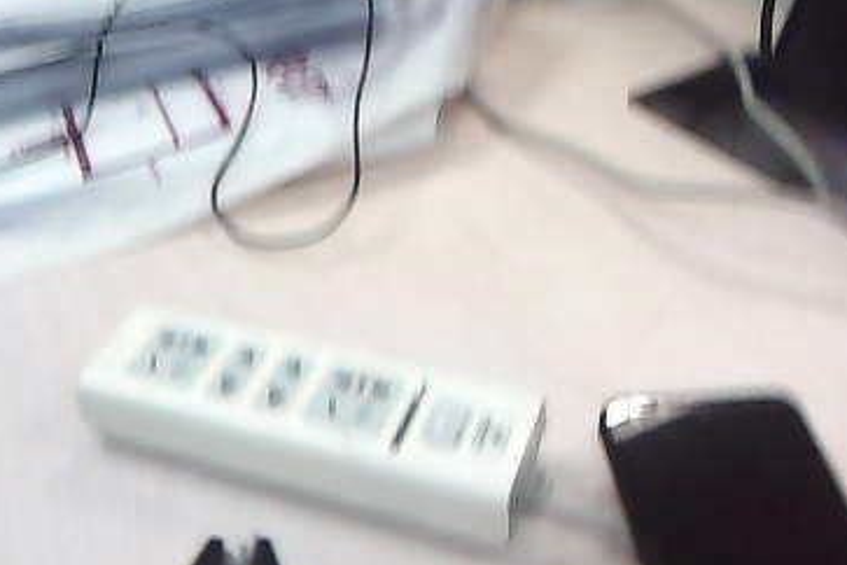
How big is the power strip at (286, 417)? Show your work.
Physical size ≈ 19.8 cm
Edges: (84, 370), (534, 475)
Size in the image = √((534 - 84)² + (475 - 370)²) = 462 px
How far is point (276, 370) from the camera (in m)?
0.456
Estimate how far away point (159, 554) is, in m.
0.424
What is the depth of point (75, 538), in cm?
43.6
